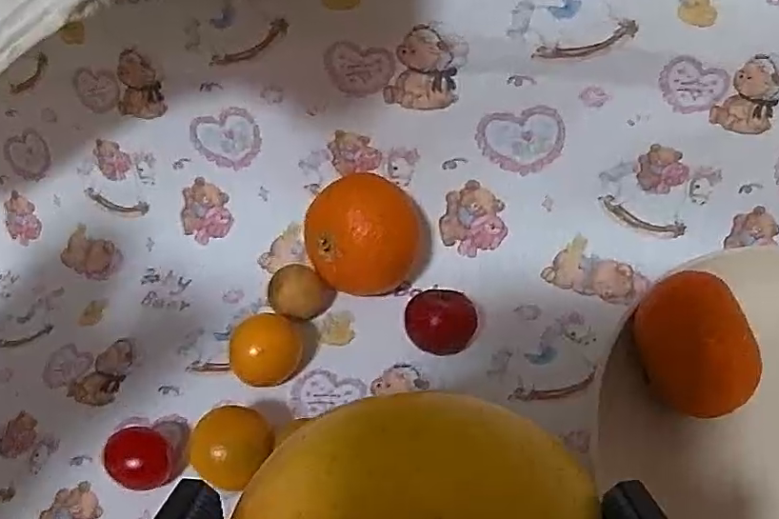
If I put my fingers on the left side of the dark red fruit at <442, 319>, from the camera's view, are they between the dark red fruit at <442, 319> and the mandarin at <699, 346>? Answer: No.
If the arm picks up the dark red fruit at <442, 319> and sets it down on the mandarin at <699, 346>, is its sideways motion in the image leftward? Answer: No.
